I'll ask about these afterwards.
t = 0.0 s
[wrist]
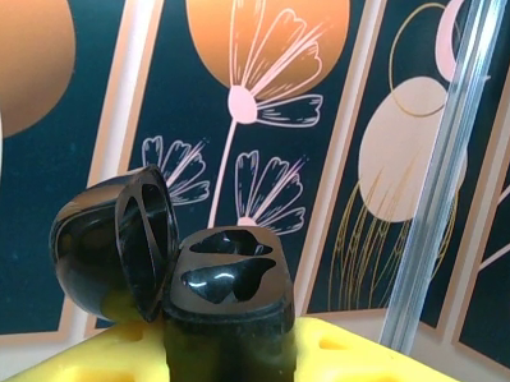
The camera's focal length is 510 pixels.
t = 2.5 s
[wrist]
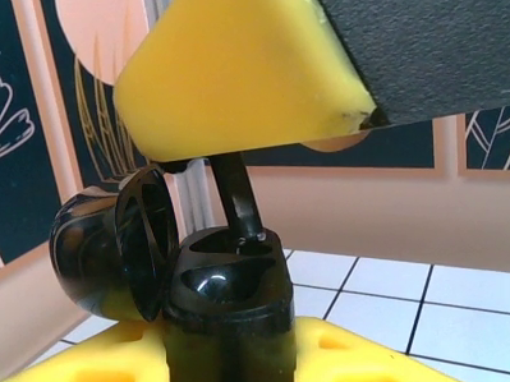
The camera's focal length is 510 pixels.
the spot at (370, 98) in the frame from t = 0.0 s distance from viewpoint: 78.1 cm
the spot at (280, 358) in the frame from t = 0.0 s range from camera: 7.3 cm
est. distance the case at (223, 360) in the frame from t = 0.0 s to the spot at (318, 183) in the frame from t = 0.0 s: 69.9 cm
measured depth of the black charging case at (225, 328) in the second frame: 6.9 cm
